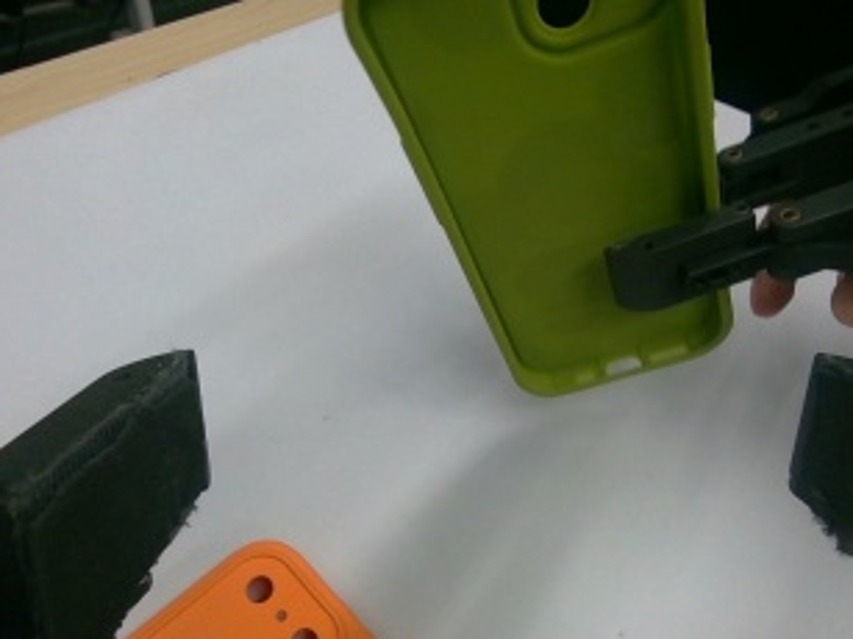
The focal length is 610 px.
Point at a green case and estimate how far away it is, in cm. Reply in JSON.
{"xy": [548, 98], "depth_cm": 15.3}
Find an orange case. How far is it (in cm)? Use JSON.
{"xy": [262, 615], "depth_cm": 17.1}
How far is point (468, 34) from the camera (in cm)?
14.2
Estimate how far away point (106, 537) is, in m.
0.066
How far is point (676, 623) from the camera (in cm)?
20.1
